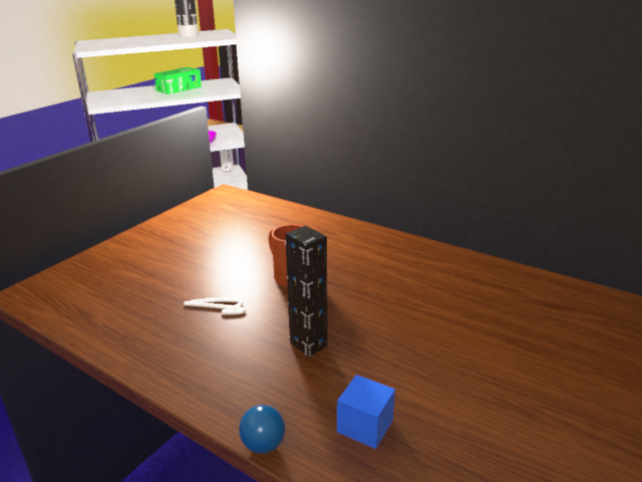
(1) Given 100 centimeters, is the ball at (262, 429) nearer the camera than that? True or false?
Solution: true
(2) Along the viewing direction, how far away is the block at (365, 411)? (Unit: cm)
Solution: 67.0 centimeters
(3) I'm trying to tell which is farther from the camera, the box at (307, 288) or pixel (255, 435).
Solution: the box at (307, 288)
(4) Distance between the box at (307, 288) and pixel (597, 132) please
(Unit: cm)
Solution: 61.6 centimeters
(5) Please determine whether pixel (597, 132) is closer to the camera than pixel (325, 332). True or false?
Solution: false
